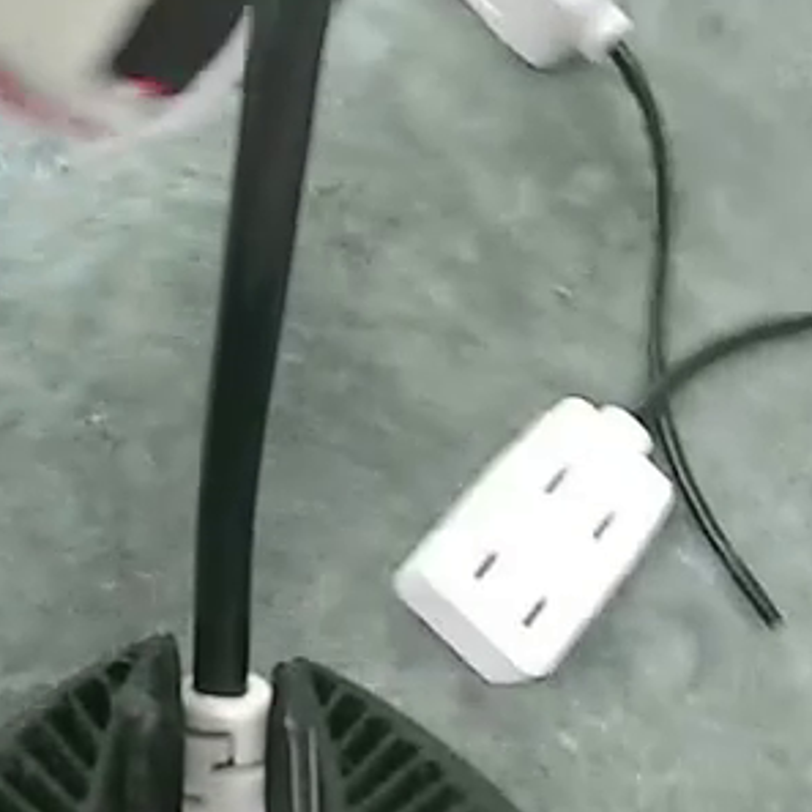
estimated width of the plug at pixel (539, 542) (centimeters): 3
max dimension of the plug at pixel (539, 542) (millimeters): 57
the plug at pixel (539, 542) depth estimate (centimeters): 22
